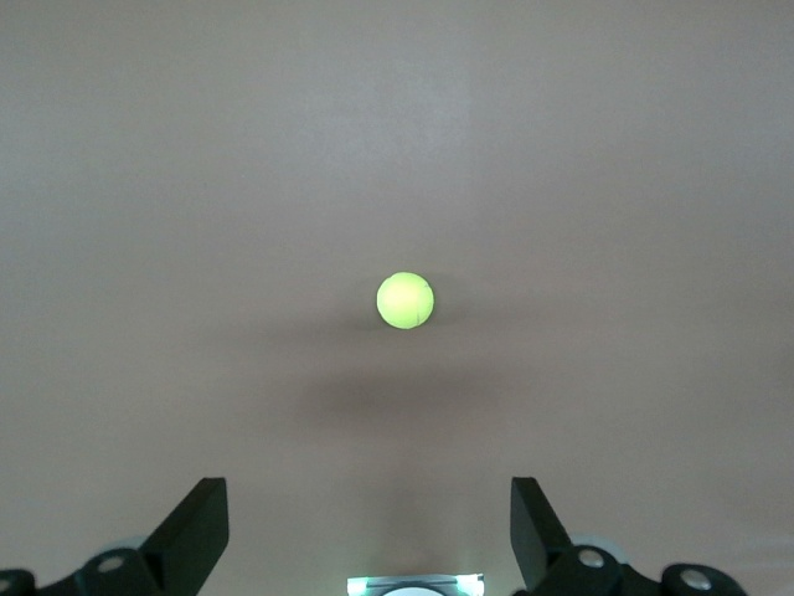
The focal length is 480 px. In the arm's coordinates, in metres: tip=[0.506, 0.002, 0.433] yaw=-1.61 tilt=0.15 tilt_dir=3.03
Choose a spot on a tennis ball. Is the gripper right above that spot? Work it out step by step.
Tennis ball: pixel (406, 301)
Going straight down, the gripper lands at: (395, 274)
Error right in the image ≈ 0.012 m
Error up in the image ≈ -0.027 m
Image right, in the arm's axes = (cos(yaw), sin(yaw)) = (cos(-1.61), sin(-1.61)) = (-0.039, -0.999)
Image up, in the arm's axes = (-sin(yaw), cos(yaw)) = (0.999, -0.039)
Move = error right × image right + error up × image up = 0.012 × (-0.039, -0.999) + (-0.027) × (0.999, -0.039) = (-0.027, -0.011) m
Goal = tip + move = (0.506, 0.002) + (-0.027, -0.011) = (0.479, -0.009) m
Distance to move = √((-0.027)² + (-0.011)²) = 0.029 m
Lined up (within 0.02 m)? 0.029 ≥ 0.02, so no
